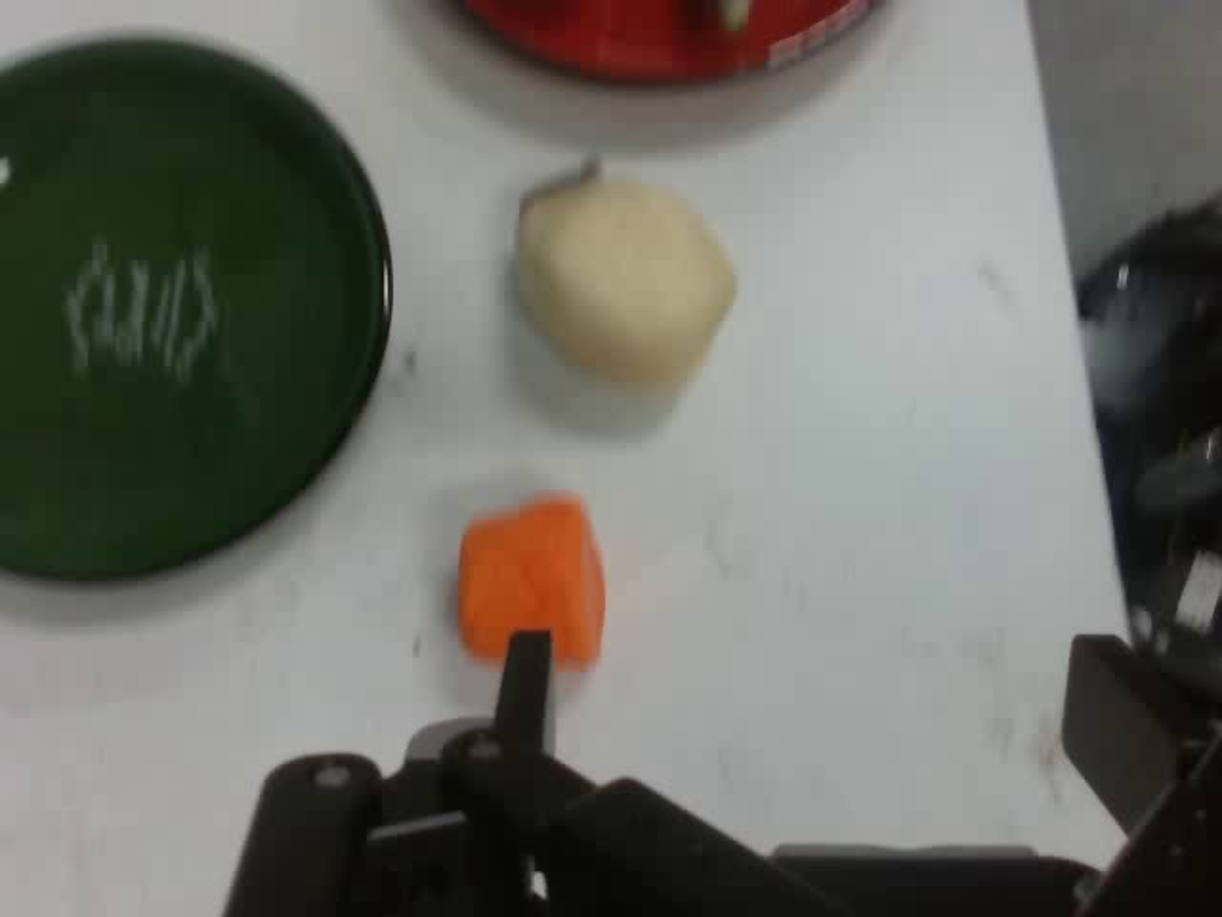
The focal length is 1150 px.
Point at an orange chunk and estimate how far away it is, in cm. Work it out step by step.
Pixel: (535, 581)
Edge pixels: (457, 583), (604, 583)
Size in the image = 604 - 457 = 147 px
True size ≈ 5.5 cm
Depth = focal length × true size / size in the image = 1150 × 5.5 / 147 = 43.0 cm
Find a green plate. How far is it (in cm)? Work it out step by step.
Pixel: (113, 459)
Edge pixels: (196, 44), (196, 558)
Size in the image = 558 - 44 = 514 px
True size ≈ 20.6 cm
Depth = focal length × true size / size in the image = 1150 × 20.6 / 514 = 46.1 cm
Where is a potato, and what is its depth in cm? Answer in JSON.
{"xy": [627, 281], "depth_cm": 42.3}
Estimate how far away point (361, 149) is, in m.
0.499
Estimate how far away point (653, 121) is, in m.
0.501
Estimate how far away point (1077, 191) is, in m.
1.156
